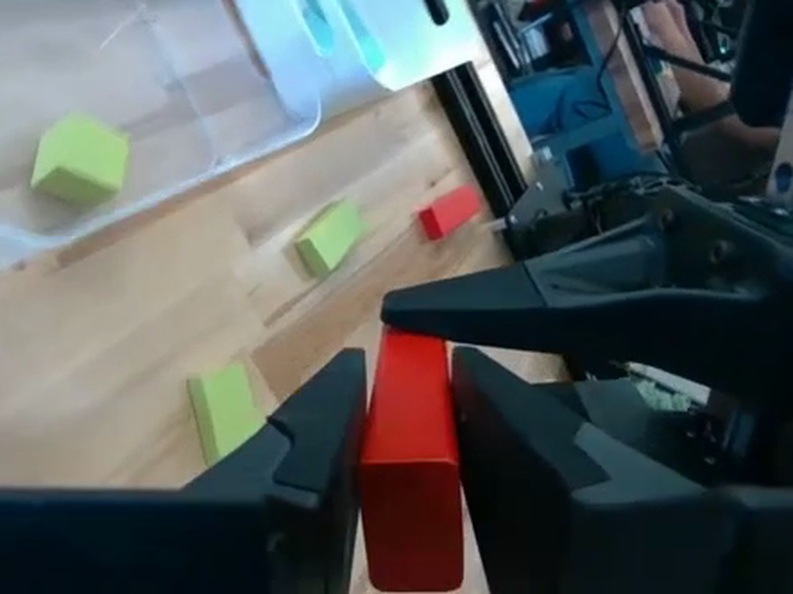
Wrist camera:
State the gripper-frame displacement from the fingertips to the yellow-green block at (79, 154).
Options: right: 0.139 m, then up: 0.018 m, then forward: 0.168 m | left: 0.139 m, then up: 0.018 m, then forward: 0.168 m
left: 0.139 m, then up: 0.018 m, then forward: 0.168 m
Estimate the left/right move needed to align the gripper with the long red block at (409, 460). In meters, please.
left: 0.004 m
